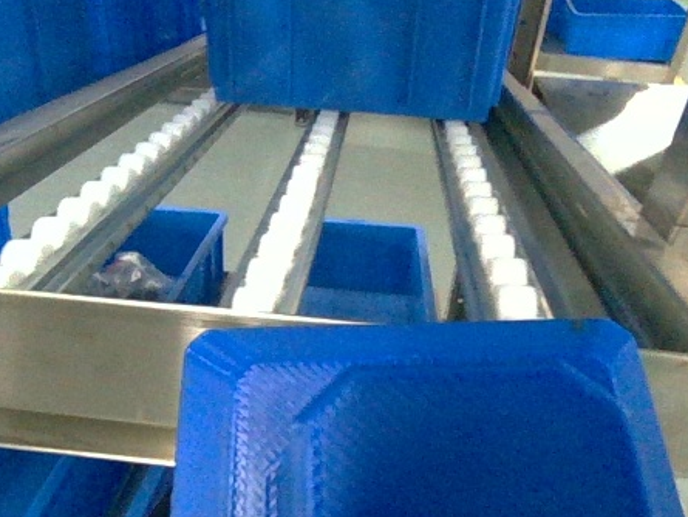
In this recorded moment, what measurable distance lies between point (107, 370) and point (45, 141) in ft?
1.008

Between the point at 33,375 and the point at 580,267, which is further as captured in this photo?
the point at 580,267

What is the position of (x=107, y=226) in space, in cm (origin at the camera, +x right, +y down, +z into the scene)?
(-16.7, -2.2, 44.3)

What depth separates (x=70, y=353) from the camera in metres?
0.280

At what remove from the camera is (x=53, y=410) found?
0.296 metres

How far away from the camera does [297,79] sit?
0.707 metres

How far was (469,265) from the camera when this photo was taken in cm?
44.0

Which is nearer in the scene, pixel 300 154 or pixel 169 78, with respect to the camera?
pixel 300 154

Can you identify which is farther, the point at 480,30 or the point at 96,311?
the point at 480,30

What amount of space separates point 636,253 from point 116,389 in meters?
0.295

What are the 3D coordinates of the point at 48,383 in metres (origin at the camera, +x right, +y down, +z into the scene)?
(-0.140, 0.059, 0.288)

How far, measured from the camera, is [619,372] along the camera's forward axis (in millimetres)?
63

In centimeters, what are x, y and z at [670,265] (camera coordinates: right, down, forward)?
(17.9, 0.4, 34.7)

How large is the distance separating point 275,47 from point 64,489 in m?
0.535

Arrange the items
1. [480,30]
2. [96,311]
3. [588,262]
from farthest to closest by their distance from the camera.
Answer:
[480,30], [588,262], [96,311]

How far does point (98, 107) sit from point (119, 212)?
7.59 inches

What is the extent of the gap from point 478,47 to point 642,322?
41.0 centimetres

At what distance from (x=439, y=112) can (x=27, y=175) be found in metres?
0.426

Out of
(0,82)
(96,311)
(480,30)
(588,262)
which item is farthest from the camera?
(480,30)

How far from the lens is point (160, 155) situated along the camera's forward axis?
0.558 meters

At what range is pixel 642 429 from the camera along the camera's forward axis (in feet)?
0.204

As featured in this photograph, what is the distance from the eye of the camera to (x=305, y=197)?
1.560ft

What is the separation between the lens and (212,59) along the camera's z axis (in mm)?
706
